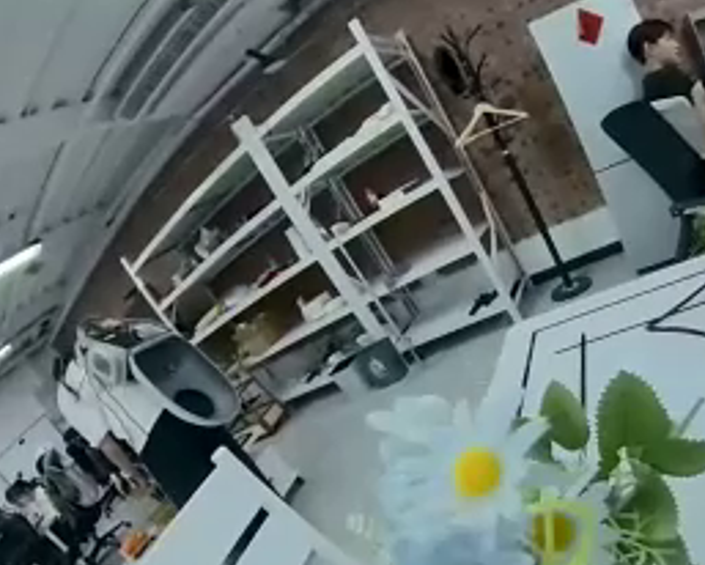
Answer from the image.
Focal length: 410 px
Depth-wise, the point at (152,226) exceeds the point at (190,78) by 152 centimetres.
The distance between the lens and the point at (240,72) is 329 centimetres.
Of the point at (341,78) and the point at (602,187), the lower depth value goes to the point at (602,187).
The camera sees the point at (300,297) at a depth of 340 centimetres.
The distance separating the point at (152,226) and the point at (300,297) is roughly 219 centimetres.
